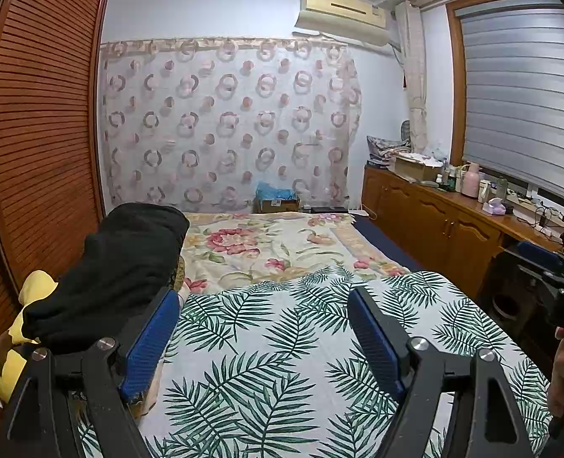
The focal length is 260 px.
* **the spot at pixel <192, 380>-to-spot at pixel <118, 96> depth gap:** 1300 millimetres
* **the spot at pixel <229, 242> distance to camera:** 1181 millimetres
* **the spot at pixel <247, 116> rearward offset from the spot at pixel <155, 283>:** 1651 millimetres
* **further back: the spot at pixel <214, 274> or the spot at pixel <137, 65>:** the spot at pixel <137, 65>
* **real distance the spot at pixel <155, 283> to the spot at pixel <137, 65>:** 2085 millimetres
